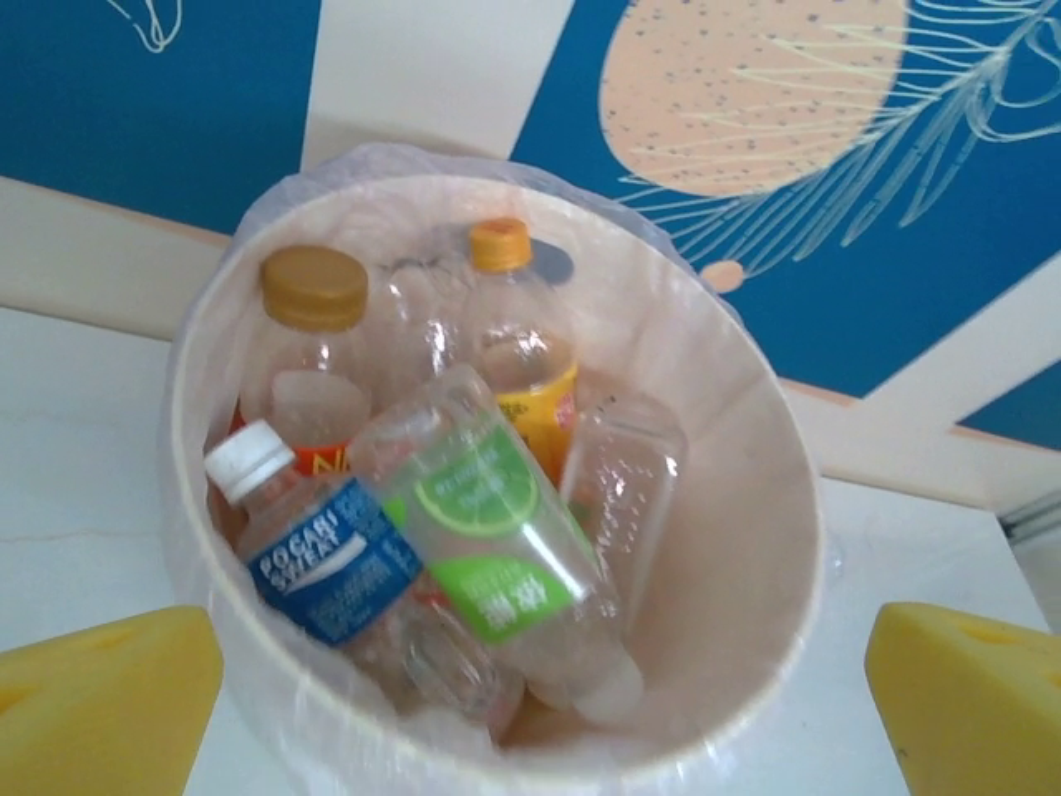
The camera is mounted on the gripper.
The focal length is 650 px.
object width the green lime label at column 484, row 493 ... 1.5 inches
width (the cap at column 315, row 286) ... 1.6 inches
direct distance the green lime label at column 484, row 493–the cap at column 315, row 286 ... 4.1 inches
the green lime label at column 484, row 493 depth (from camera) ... 9.5 inches
